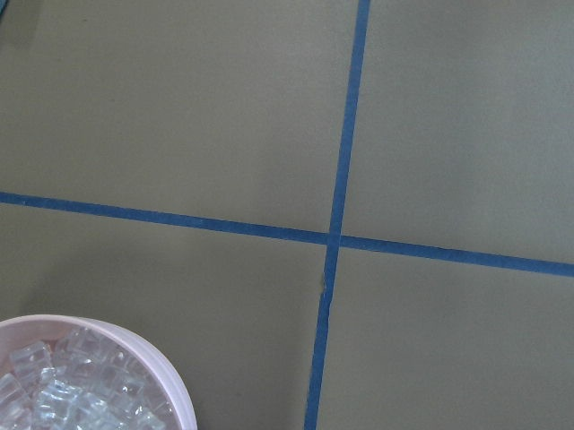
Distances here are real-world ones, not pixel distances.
Euclidean distance pixel (x=76, y=105) to pixel (x=359, y=142) ... 266 mm
pixel (x=87, y=90) z distance from camera ... 391 mm
estimated 3D distance, pixel (x=87, y=90) to pixel (x=160, y=254) ... 173 mm
pixel (x=305, y=219) → pixel (x=352, y=228) length ... 40 mm
pixel (x=305, y=219) z-depth ... 357 mm
